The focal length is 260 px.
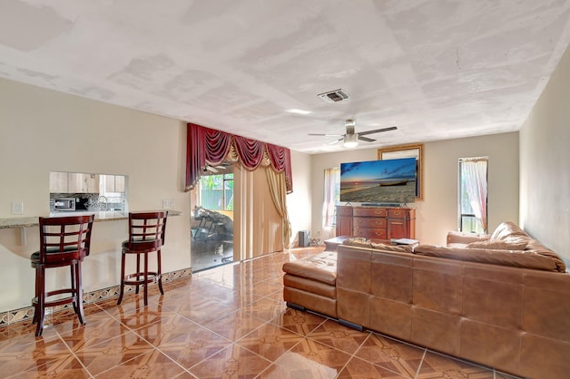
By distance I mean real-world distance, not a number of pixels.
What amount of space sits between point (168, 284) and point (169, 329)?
1464mm

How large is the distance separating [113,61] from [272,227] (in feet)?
14.6

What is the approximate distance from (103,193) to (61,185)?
20.9 inches

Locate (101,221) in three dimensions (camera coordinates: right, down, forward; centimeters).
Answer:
(-227, 40, 323)

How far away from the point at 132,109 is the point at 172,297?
2641 mm

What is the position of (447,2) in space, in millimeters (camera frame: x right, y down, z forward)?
(1003, -1154, 1618)

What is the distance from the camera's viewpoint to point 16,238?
2788mm

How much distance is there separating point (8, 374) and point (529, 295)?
12.7 ft

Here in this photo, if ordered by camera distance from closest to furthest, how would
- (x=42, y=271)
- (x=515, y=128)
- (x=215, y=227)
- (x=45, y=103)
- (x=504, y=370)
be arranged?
(x=504, y=370) < (x=42, y=271) < (x=45, y=103) < (x=515, y=128) < (x=215, y=227)

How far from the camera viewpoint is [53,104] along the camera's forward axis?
303 centimetres

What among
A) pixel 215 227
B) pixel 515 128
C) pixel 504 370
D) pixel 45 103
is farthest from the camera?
pixel 215 227

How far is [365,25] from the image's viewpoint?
186cm

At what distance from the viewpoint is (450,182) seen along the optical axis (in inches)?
213

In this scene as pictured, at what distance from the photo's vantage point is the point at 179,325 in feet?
8.90

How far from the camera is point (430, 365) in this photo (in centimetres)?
205

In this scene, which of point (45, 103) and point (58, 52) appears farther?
point (45, 103)

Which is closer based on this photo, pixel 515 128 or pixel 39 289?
pixel 39 289

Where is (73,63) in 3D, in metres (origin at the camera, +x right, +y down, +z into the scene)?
(-1.93, -1.15, 2.40)

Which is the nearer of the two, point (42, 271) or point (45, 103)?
point (42, 271)

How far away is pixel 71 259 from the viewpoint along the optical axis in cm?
262

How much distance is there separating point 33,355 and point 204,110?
10.1 feet

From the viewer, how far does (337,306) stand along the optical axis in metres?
2.70

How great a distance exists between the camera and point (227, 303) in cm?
326
